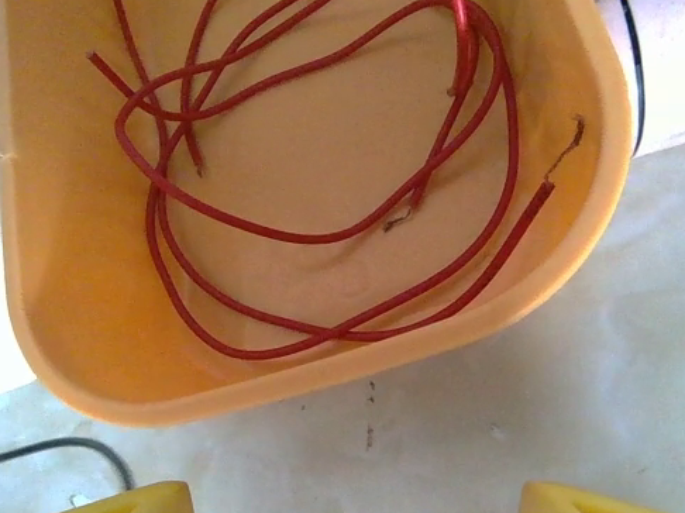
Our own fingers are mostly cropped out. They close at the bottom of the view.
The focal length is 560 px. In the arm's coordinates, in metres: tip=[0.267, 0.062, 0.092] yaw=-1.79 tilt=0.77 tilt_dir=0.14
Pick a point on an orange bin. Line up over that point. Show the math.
Orange bin: at (324, 379)
Where the gripper would land: (441, 481)
Offset right in the picture ≈ -0.012 m
Offset up in the picture ≈ 0.024 m
Picture right, in the arm's axes = (cos(yaw), sin(yaw)) = (cos(-1.79), sin(-1.79)) = (-0.217, -0.976)
Picture up, in the arm's axes = (-sin(yaw), cos(yaw)) = (0.976, -0.217)
Move = offset right · picture right + offset up · picture up = -0.012 · (-0.217, -0.976) + 0.024 · (0.976, -0.217) = (0.026, 0.007) m
Target = tip + move = (0.267, 0.062) + (0.026, 0.007) = (0.293, 0.069) m
Distance to move = √(0.026² + 0.007²) = 0.027 m
Already lined up (within 0.02 m)? 0.027 ≥ 0.02, so no
